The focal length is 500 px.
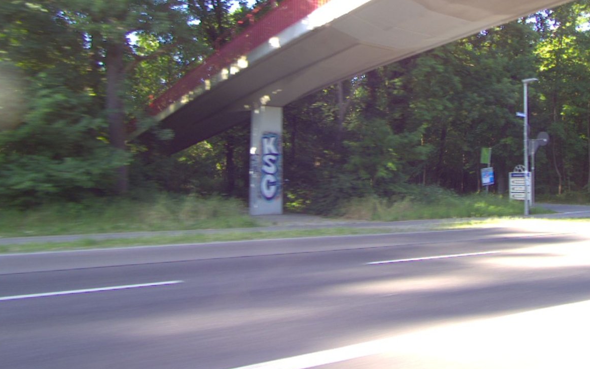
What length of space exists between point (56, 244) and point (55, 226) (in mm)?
4002

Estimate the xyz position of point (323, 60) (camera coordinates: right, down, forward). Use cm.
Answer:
(93, -378, 1564)

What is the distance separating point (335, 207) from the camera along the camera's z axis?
19.0 m

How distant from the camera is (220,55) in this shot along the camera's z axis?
18.6m

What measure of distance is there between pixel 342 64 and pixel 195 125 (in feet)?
42.3

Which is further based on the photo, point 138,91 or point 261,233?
point 138,91

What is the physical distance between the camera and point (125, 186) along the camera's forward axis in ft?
55.3

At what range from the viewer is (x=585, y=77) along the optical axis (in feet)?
113

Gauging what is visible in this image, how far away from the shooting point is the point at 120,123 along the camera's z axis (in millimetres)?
16673

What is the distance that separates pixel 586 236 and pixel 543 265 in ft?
13.6

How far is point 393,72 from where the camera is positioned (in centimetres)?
2573

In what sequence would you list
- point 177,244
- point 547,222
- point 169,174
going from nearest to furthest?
point 177,244 < point 547,222 < point 169,174

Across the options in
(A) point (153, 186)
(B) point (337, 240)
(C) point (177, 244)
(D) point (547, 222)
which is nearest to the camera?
(C) point (177, 244)

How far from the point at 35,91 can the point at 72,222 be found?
389 cm

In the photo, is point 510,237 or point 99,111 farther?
point 99,111

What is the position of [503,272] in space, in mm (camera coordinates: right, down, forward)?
(2999, 1222, 7036)

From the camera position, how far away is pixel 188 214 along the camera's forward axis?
588 inches

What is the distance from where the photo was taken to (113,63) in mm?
16312

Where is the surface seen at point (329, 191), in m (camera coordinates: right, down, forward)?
(1.41, 0.24, 19.86)

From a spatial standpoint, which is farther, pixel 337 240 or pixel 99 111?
pixel 99 111

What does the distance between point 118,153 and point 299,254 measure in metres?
8.11

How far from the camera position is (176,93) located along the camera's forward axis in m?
22.9

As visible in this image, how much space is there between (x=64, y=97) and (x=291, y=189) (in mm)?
12410
